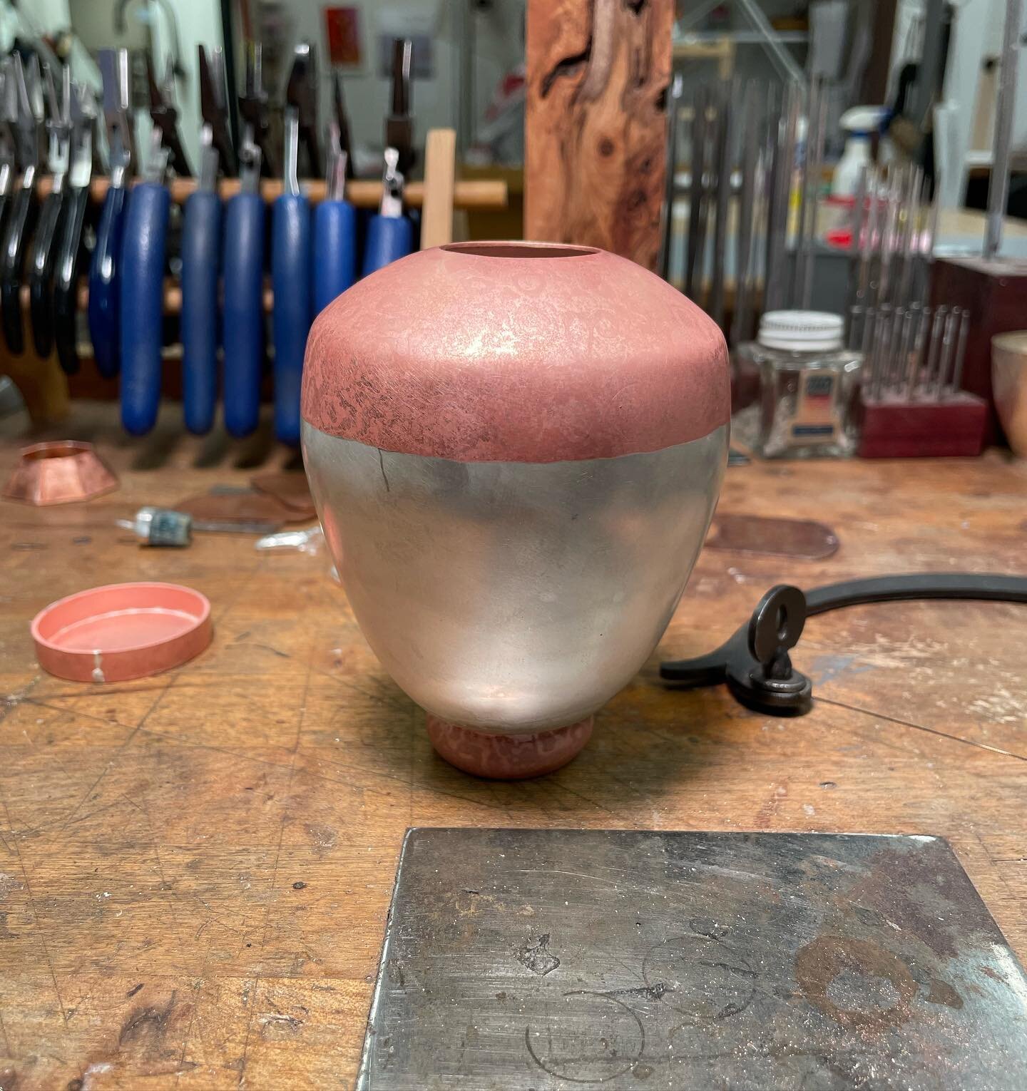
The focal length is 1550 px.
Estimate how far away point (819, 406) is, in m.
0.68
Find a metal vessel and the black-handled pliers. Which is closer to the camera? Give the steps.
Metal vessel: pixel (512, 483), depth ≈ 37.6 cm
Black-handled pliers: pixel (50, 212), depth ≈ 63.1 cm
Depths: 37.6 < 63.1
Closer: metal vessel
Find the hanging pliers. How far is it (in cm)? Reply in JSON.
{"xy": [290, 255], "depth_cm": 60.9}
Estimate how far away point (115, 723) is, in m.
0.46
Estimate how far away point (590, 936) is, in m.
0.38
